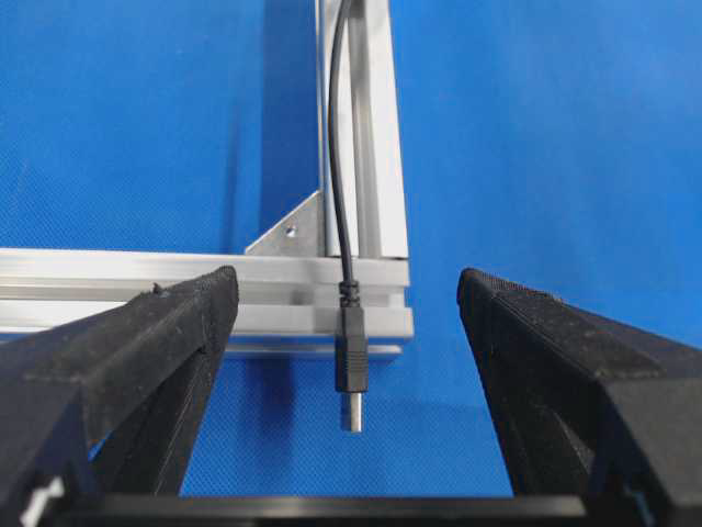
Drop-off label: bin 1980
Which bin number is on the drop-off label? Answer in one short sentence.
The drop-off label says bin 1980.
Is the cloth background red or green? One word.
Blue
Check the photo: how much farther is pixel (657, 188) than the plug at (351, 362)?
10.1 cm
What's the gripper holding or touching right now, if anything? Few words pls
Nothing that I can see
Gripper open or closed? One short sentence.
The gripper is open.
